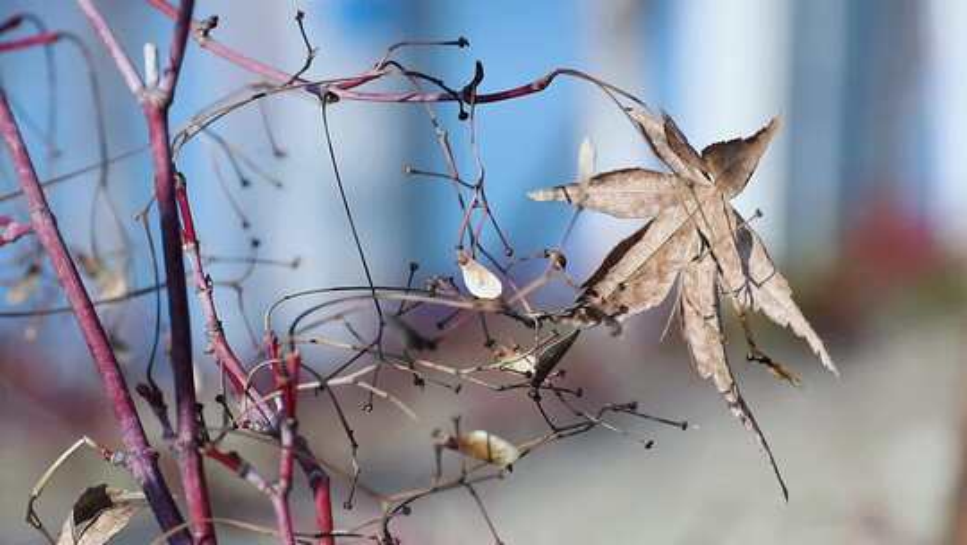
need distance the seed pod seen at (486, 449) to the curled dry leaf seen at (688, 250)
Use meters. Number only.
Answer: 0.059
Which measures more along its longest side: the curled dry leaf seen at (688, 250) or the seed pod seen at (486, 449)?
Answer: curled dry leaf
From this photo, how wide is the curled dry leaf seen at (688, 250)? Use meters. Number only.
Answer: 0.053
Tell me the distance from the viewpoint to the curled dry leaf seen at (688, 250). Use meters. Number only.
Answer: 0.382
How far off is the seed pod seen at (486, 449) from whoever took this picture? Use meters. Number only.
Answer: 0.354
